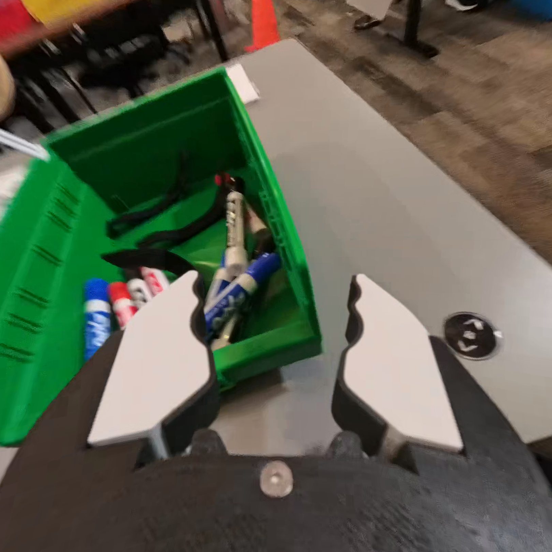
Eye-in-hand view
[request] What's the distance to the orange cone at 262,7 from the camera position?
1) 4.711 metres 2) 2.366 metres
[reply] 2)
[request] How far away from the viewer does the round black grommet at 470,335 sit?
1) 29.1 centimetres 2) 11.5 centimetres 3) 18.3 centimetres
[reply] 3)
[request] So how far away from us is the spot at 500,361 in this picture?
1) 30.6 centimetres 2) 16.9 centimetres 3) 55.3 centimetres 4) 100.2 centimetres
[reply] 2)
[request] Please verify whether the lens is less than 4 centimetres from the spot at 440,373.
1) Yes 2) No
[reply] 2)
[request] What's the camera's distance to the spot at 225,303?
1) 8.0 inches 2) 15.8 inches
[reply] 1)
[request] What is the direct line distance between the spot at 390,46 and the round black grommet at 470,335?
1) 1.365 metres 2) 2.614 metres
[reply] 2)
